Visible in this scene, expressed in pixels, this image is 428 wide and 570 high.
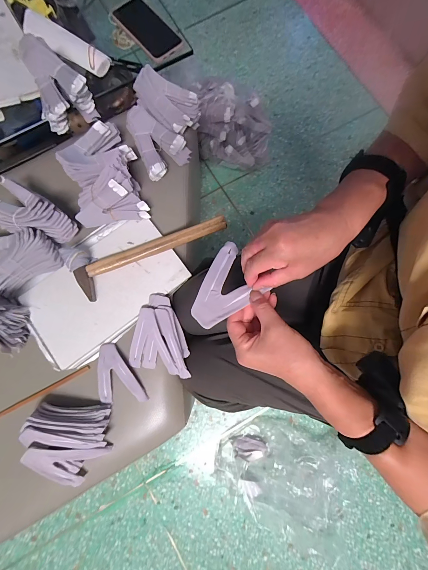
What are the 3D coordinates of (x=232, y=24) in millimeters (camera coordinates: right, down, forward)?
(88, -1219, 1212)

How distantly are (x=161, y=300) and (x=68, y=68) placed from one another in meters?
0.442

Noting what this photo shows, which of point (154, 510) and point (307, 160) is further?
point (307, 160)

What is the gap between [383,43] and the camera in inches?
47.67

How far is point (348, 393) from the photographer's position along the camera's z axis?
0.266m

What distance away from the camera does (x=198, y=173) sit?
0.976 metres

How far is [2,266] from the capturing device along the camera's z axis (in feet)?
1.485

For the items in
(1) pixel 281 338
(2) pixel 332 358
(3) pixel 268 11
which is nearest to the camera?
(1) pixel 281 338

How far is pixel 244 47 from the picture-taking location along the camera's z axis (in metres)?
1.174

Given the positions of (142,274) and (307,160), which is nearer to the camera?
(142,274)

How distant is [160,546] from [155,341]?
74.4 centimetres

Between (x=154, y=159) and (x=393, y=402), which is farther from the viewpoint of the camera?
(x=154, y=159)

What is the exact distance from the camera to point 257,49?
1.186 meters

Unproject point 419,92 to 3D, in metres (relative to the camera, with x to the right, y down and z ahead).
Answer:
(0.219, -0.204, 0.275)

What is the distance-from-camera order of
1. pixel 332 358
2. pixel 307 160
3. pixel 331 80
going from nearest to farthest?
pixel 332 358, pixel 307 160, pixel 331 80

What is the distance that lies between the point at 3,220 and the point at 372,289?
614mm

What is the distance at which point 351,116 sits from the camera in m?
1.066

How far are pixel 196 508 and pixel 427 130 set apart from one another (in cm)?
101.1

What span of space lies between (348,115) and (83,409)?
1.350 metres

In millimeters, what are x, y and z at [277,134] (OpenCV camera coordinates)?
(256, -610, 1049)

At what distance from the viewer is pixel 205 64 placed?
117.6 cm

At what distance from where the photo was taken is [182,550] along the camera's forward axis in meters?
0.758

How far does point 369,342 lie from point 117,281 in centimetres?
42.8
